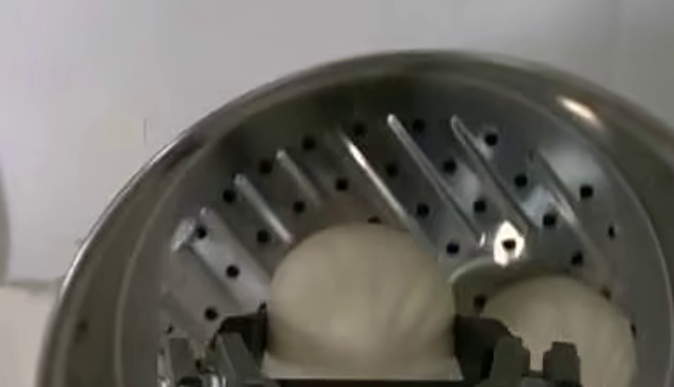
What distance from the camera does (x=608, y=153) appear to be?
0.266 meters

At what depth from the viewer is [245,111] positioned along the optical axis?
20.3 centimetres

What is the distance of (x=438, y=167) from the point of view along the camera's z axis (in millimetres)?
279

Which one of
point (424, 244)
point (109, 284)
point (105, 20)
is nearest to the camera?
point (109, 284)

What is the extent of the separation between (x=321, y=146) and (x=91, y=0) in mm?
231

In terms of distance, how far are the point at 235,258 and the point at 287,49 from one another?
7.14 inches

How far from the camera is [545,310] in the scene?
260 millimetres

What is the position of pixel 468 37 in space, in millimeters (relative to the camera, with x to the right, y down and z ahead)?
(93, -111, 408)

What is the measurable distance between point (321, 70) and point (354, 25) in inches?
8.64

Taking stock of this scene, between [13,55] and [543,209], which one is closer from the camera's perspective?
[543,209]

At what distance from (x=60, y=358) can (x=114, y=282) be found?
50 millimetres

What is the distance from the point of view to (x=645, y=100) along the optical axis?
0.423 metres

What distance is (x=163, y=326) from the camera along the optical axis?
0.293 metres

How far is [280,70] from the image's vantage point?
0.409 meters

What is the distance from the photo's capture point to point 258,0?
40.0 centimetres

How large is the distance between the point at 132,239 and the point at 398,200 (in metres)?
0.127

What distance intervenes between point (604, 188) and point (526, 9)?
18.0 centimetres

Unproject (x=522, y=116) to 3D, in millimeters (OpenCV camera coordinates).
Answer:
(88, -37, 272)

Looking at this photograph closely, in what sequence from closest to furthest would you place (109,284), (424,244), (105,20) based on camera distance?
(109,284) < (424,244) < (105,20)

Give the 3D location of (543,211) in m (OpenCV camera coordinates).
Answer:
(0.102, 0.009, 0.284)

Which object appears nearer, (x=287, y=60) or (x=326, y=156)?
(x=326, y=156)

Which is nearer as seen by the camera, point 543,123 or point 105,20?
point 543,123

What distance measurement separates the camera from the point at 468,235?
0.285 meters
